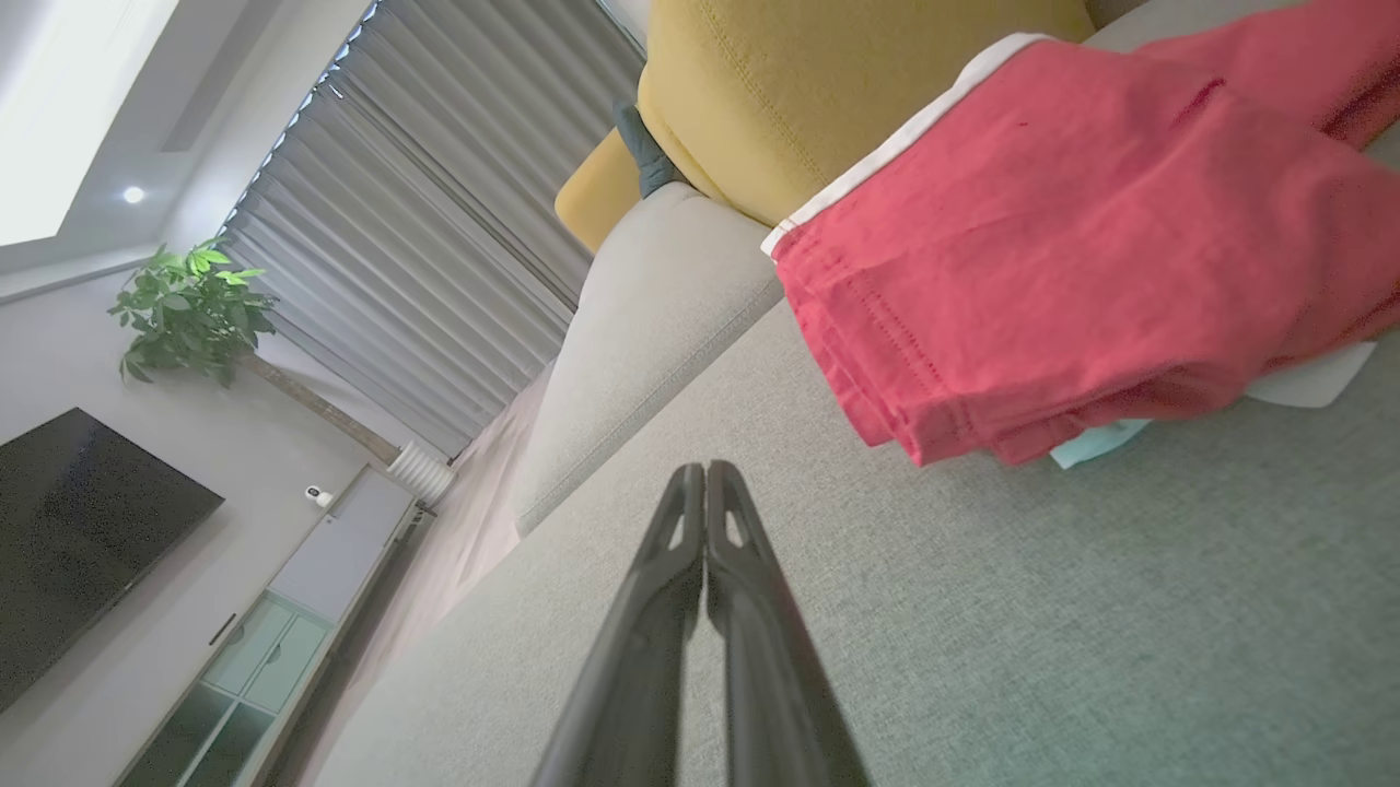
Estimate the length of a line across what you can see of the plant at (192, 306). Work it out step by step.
Real size ~ 65.8 cm
Endpoints: (190, 367), (194, 247)
Size in the image = sqrt((194 - 190)**2 + (367 - 247)**2) = 120 px
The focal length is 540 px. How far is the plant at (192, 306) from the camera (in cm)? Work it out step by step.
Depth = focal length * real size / size in the image = 540 * 65.8 / 120 = 296.1 cm
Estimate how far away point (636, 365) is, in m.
0.715
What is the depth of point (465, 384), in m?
3.986
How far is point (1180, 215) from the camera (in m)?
0.141
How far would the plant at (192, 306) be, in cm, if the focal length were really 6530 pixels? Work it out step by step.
Depth = focal length * real size / size in the image = 6530 * 65.8 / 120 = 3580.6 cm
